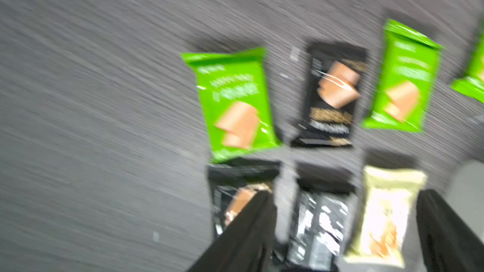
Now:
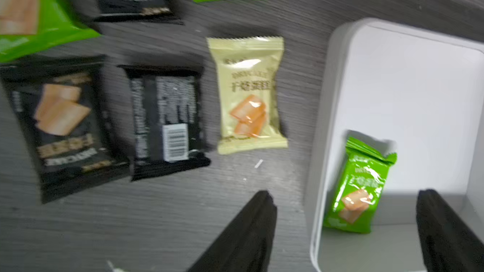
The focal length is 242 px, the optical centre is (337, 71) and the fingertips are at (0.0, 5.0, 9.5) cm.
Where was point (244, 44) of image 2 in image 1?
[394, 174]
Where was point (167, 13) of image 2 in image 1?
[348, 144]
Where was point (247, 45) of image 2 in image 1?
[396, 176]
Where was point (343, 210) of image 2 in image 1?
out of view
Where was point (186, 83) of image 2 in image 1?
[340, 200]
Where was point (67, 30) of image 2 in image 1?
[269, 145]
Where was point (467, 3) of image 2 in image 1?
out of view
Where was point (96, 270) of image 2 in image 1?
out of view
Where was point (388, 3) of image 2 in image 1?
out of view
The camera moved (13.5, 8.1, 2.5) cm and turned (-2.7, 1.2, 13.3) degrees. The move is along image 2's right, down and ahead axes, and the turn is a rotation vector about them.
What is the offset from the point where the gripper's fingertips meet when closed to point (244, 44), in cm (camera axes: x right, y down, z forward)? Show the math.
In image 1: (394, 174)
Lens distortion: small
With the camera's turn undone = (394, 174) rotated by (2.7, -1.2, -13.3) degrees = (408, 146)
Shift in x = 408 − 244 = 164 px
Pixels from centre = 408 − 337 = 71 px
Depth = (focal length × move right − pixels from centre × move ahead) ÷ shift = (242 × 13.5 − 71 × 2.5) ÷ 164 = (3267 − 177.5) ÷ 164 = 3089.5 ÷ 164 = 18.8 cm
Right of the camera = (x − centre x) × depth ÷ focal length = (244 − 337) × 18.8 ÷ 242 = -7.2 cm
Down from the camera = (y − centre y) × depth ÷ focal length = (44 − 71) × 18.8 ÷ 242 = -2.1 cm
From the fingertips = (right, down, depth) − fingertips = (-7.2, -2.1, 18.8) − (0.0, 5.0, 9.5) = (-7.2, -7.1, 9.3) cm
Is that point where the fingertips would close? no
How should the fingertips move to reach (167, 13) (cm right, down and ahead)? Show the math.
In image 1: (348, 144)
Lens distortion: small
With the camera's turn undone = (348, 144) rotated by (2.7, -1.2, -13.3) degrees = (358, 128)
Shift in x = 358 − 167 = 191 px
Pixels from centre = 358 − 337 = 21 px
Depth = (focal length × move right − pixels from centre × move ahead) ÷ shift = (242 × 13.5 − 21 × 2.5) ÷ 191 = (3267 − 52.5) ÷ 191 = 3214.5 ÷ 191 = 16.8 cm
Right of the camera ≈ -11.8 cm
Down from the camera ≈ -3.8 cm
From the fingertips = (right, down, depth) − fingertips = (-11.8, -3.8, 16.8) − (0.0, 5.0, 9.5) = (-11.8, -8.8, 7.3) cm
Is that point where the fingertips would close? no
